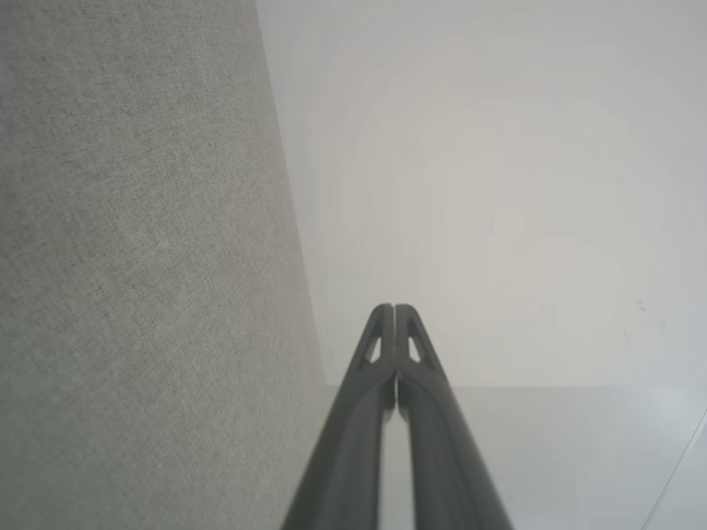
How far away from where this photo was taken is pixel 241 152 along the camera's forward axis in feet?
0.953

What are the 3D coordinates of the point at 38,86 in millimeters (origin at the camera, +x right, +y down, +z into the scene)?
(-117, -67, 141)

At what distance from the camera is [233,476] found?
10.73 inches

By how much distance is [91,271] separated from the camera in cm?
16.5

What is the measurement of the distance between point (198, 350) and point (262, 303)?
92 mm

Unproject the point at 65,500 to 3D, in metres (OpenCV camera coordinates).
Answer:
(-0.115, 0.095, 0.155)

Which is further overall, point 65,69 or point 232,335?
point 232,335

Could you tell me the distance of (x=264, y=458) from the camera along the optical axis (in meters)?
0.323

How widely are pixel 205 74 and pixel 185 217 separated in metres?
0.103

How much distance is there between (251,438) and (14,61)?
269 mm

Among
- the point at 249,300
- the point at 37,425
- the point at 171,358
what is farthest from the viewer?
the point at 249,300

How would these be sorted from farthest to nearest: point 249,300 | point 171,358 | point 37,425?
1. point 249,300
2. point 171,358
3. point 37,425

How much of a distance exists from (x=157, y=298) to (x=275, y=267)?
0.153 meters

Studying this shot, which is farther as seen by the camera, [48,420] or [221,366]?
[221,366]

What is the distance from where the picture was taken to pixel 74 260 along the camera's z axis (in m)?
0.159

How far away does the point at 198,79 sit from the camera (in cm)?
24.0

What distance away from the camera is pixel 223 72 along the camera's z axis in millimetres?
271

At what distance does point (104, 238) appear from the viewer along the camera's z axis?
172mm

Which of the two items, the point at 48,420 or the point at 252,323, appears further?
the point at 252,323

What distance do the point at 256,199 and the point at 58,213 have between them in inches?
6.74

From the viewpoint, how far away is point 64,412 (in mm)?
155

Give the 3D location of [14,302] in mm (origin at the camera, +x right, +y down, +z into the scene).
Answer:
(-119, 13, 137)

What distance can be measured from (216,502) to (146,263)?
0.560ft
